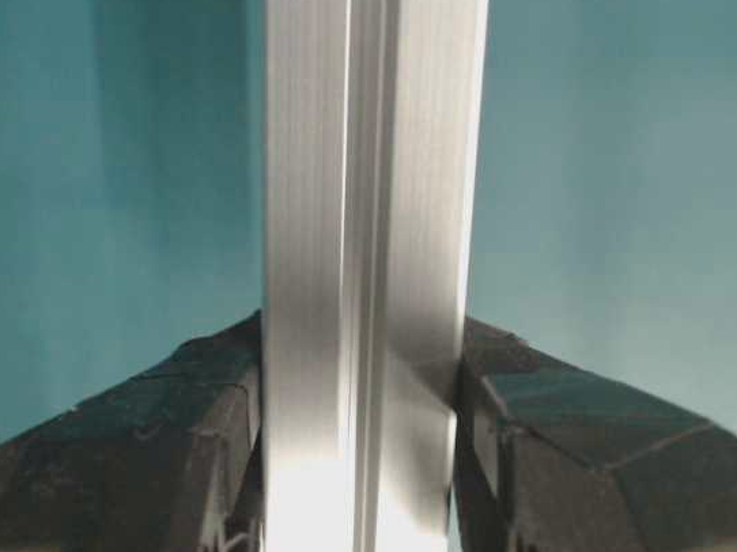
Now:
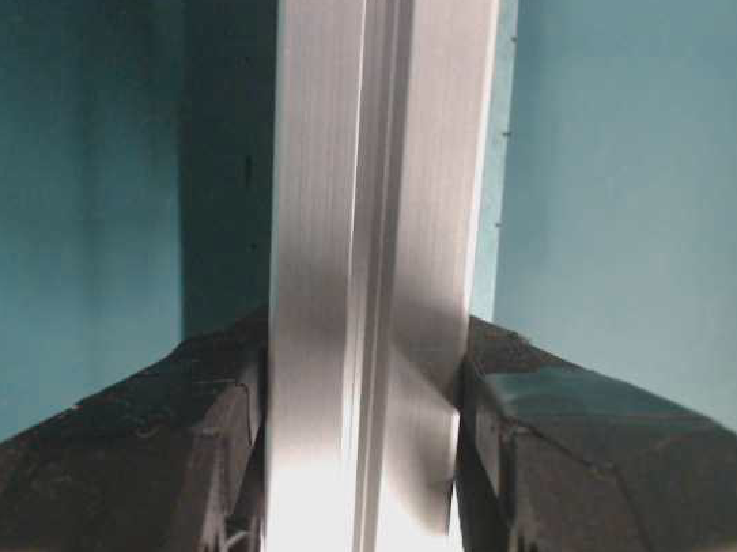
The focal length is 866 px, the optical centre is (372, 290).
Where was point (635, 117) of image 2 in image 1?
[530, 81]
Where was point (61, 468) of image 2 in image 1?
on the gripper
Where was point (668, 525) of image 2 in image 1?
on the gripper
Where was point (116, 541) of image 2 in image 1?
on the gripper
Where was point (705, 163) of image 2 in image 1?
[571, 106]
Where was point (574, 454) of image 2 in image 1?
on the gripper
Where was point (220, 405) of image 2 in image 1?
on the gripper
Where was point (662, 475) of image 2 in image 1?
on the gripper
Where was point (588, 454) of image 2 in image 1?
on the gripper
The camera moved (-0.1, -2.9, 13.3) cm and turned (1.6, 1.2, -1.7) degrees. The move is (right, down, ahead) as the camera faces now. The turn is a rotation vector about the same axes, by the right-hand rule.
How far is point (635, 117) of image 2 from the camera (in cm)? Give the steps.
Match in image 1: (530, 81)
Lens distortion: small
Corrected for the turn = (530, 81) rotated by (-1.6, -1.2, 1.7) degrees = (516, 112)
Disparity in x = 516 − 635 = -119 px
Pixels from centre = 516 − 372 = 144 px
Depth = (focal length × move right − pixels from centre × move ahead) / disparity = (866 × (-0.1) − 144 × 13.3) / (-119) = (-86.6 − 1915.2) / (-119) = -2001.8 / (-119) = 16.8 cm
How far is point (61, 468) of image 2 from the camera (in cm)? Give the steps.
Match in image 1: it moves with the camera, so can't triangulate
Estimated depth ≈ 9.3 cm
